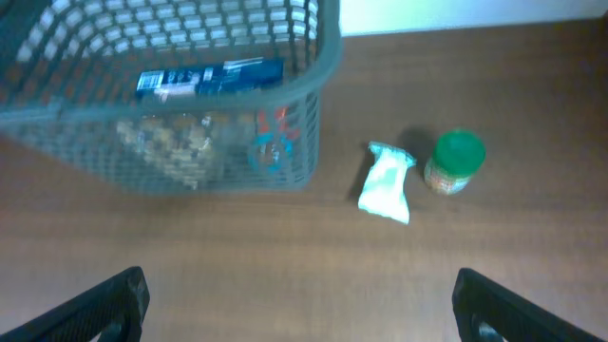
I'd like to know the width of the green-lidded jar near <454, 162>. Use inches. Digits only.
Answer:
2.4
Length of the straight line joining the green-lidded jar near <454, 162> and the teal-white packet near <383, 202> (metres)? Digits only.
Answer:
0.112
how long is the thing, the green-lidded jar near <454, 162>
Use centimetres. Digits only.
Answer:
10.2
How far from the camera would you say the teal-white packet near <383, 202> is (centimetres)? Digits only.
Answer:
45.7
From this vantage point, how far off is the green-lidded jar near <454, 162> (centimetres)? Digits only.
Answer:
42.1
